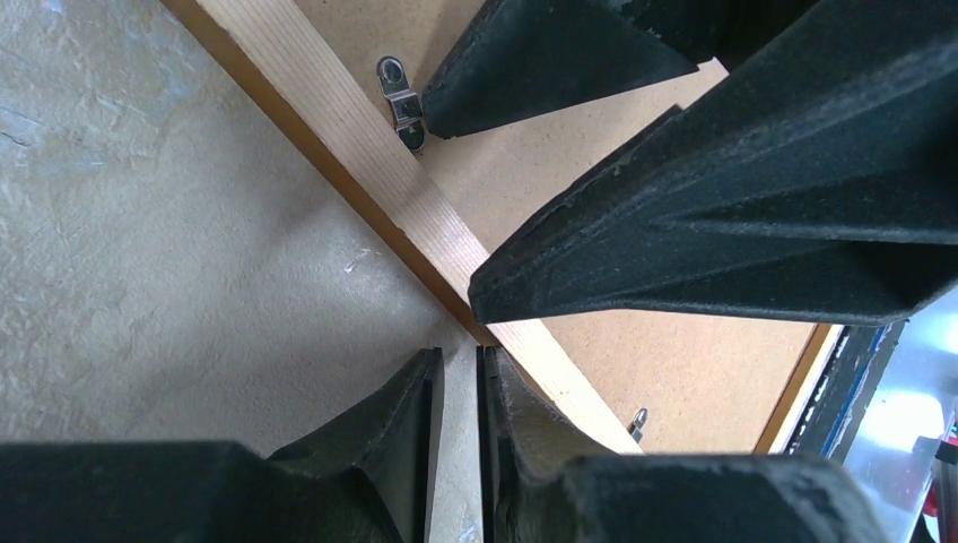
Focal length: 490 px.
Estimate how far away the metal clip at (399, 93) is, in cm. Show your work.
Physical size ≈ 2.4 cm
Opposite edges: (387, 57), (419, 149)
Apparent size = √((419 − 387)² + (149 − 57)²) = 97 px
Distance from the camera = focal length × physical size / apparent size = 490 × 2.4 / 97 = 12.1 cm
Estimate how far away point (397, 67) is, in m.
0.122
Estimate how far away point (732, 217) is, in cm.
7.1
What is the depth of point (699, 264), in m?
0.086
